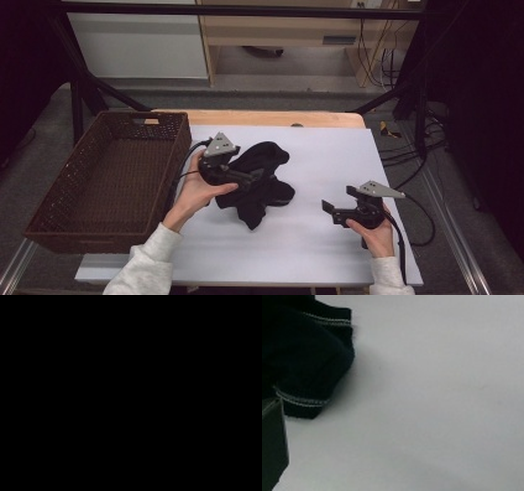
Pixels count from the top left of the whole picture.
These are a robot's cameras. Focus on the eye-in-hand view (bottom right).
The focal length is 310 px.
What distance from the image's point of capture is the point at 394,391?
0.719ft

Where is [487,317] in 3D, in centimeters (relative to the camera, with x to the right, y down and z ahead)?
(8.0, -6.4, 26.0)

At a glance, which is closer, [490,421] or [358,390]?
[490,421]

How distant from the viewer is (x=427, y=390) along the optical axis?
215 millimetres

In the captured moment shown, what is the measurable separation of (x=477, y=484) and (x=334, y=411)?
105 millimetres

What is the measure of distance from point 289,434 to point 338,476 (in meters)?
0.050

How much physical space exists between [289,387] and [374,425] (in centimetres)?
6.2

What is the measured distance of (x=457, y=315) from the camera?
0.879 feet

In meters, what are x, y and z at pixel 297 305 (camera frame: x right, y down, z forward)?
(-0.068, -0.062, 0.222)

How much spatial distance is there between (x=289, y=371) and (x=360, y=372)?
5.5 cm

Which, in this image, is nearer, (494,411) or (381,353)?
(494,411)

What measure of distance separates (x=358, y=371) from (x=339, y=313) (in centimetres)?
5.9

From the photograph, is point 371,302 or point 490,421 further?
point 371,302

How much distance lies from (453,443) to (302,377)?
0.339ft

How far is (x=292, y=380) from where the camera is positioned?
204 mm

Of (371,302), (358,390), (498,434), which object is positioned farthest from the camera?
(371,302)

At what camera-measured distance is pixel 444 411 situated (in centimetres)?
19.9

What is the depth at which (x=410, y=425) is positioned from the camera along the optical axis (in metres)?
0.196

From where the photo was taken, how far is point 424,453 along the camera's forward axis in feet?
0.595

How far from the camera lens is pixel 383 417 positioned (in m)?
0.205

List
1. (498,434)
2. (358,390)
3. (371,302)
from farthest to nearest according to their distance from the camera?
(371,302)
(358,390)
(498,434)

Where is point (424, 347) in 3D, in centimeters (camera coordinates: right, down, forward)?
(2.5, -3.6, 24.6)

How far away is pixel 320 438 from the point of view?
0.201 meters
